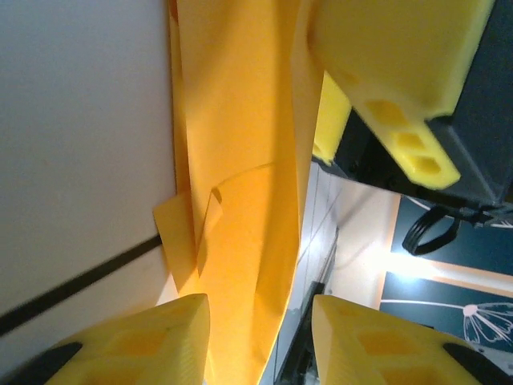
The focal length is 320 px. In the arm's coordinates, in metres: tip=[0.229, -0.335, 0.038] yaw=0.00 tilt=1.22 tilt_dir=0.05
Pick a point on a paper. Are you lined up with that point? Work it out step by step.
Paper: at (240, 160)
Where the gripper would land if lowered vertically: (177, 287)
Gap right in the image: about 0.016 m
Gap up in the image: about 0.040 m
Image right, in the arm's axes = (cos(yaw), sin(yaw)) = (cos(0.00), sin(0.00)) = (1.000, 0.000)
Image up, in the arm's axes = (-sin(yaw), cos(yaw)) = (0.000, 1.000)
Move = gap right * image right + gap up * image up = 0.016 * (1.000, 0.000) + 0.040 * (0.000, 1.000) = (0.016, 0.040) m
New position = tip + move = (0.229, -0.335) + (0.016, 0.040) = (0.245, -0.295) m
Distance to move = sqrt(0.016^2 + 0.040^2) = 0.043 m
Lined up (within 0.02 m)? 0.043 >= 0.02, so no
